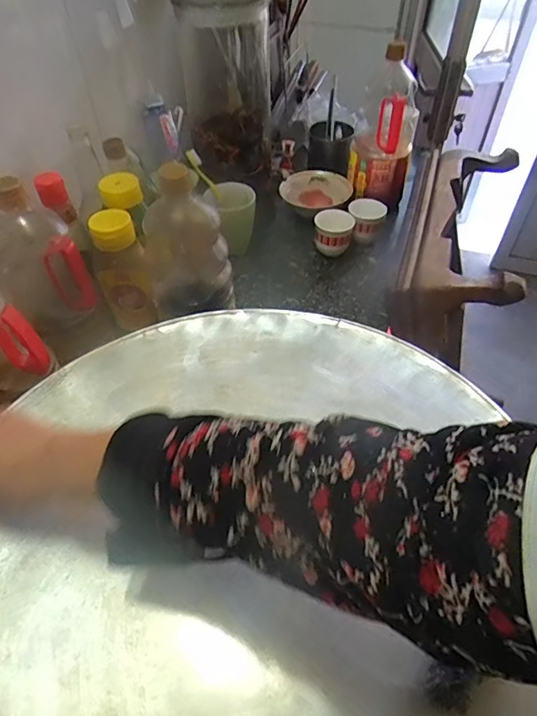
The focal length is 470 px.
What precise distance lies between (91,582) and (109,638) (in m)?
0.048

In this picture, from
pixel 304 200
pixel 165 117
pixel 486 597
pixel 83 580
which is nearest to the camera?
pixel 486 597

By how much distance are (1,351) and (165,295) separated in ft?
0.662

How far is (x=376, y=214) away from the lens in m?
0.954

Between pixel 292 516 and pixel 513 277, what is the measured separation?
60.6 cm

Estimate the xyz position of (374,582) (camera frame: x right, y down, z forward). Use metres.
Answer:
(0.045, 0.096, 0.199)

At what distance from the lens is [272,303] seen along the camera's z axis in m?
0.835

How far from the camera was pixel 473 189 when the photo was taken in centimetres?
240.6

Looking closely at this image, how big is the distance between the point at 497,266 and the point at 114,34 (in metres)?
2.295

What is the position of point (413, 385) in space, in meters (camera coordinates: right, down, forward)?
(0.163, 0.031, 0.523)

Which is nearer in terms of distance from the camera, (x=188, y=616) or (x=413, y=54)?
(x=188, y=616)

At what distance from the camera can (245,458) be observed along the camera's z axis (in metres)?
0.253

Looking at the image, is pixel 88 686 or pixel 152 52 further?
pixel 152 52

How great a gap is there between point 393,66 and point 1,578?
0.946 metres

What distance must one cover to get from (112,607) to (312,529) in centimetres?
24.5

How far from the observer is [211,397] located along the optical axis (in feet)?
1.705

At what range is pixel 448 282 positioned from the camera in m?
0.719

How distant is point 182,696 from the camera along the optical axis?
339 mm

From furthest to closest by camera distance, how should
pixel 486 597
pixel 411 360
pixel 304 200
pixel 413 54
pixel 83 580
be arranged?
1. pixel 413 54
2. pixel 304 200
3. pixel 411 360
4. pixel 83 580
5. pixel 486 597

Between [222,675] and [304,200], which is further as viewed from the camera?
[304,200]

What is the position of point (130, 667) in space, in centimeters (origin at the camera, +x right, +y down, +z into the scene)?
(-10.4, 23.3, 35.1)

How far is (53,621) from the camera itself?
0.372m

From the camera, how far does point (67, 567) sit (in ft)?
1.310
